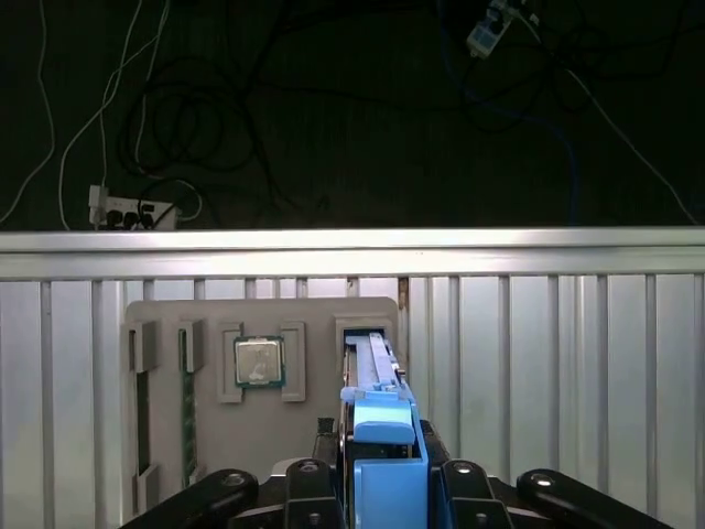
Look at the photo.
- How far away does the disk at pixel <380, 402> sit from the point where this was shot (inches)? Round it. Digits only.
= 5
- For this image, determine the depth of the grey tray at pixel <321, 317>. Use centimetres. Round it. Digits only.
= 34
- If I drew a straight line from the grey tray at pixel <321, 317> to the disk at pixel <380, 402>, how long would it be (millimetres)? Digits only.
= 199
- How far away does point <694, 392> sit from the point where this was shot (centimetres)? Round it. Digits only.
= 35
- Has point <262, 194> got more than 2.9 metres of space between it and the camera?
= nope
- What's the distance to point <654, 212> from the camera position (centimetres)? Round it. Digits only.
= 121
